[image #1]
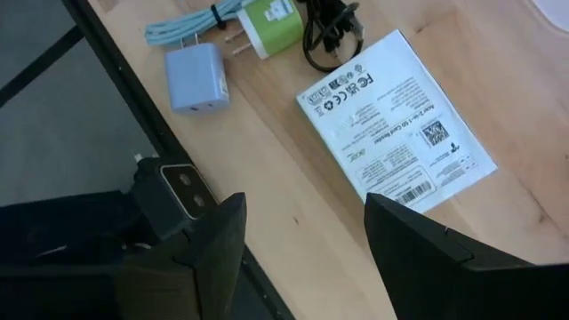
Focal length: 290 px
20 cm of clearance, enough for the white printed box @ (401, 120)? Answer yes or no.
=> Yes
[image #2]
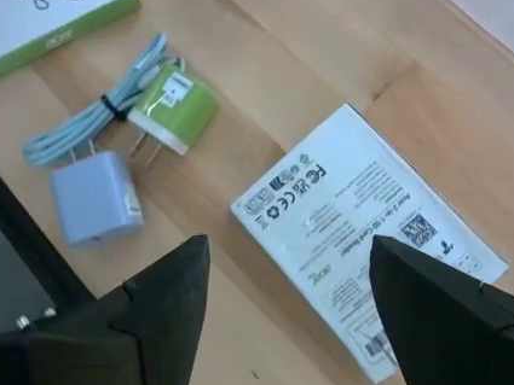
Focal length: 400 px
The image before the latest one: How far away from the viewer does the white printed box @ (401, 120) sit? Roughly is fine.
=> 19 cm
